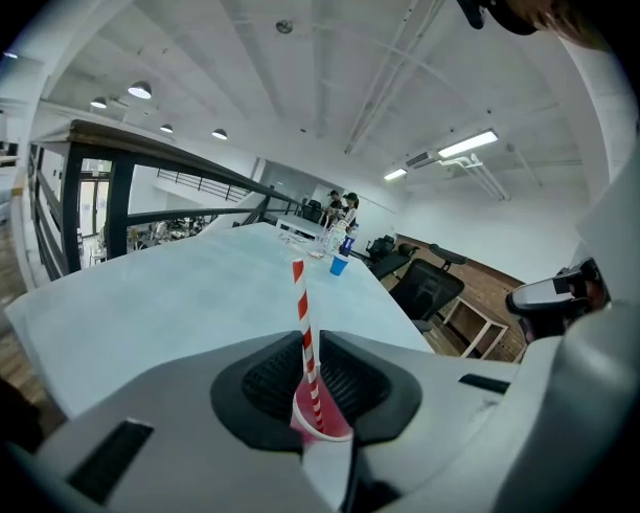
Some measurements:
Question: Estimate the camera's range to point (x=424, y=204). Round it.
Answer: It's about 4.94 m away.

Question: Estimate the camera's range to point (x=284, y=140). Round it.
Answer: It's about 4.80 m away.

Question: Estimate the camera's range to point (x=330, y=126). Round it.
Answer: It's about 4.01 m away.

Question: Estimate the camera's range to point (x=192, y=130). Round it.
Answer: It's about 4.03 m away.

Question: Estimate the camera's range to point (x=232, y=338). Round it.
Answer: It's about 0.22 m away.

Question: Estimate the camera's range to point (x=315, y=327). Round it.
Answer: It's about 0.33 m away.

